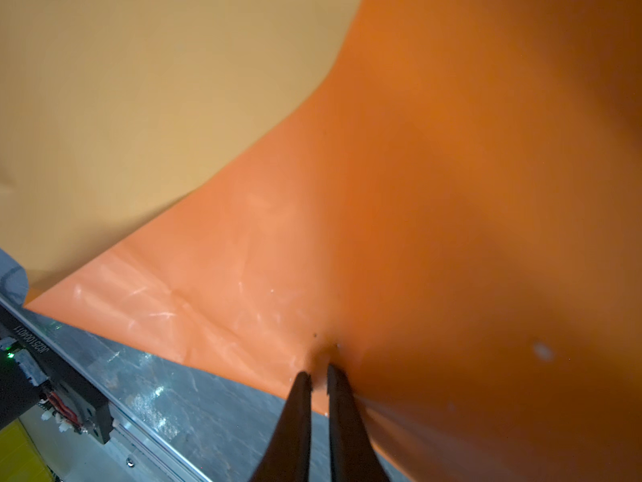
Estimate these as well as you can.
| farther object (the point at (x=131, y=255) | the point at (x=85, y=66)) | the point at (x=131, y=255) |
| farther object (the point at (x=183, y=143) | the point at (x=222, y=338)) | the point at (x=222, y=338) |
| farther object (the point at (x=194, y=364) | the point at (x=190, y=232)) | the point at (x=194, y=364) |
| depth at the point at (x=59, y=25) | 7.5 centimeters |
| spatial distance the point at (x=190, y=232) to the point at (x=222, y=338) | 4.4 centimeters |
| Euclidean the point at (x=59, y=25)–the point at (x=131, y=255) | 6.8 centimeters |
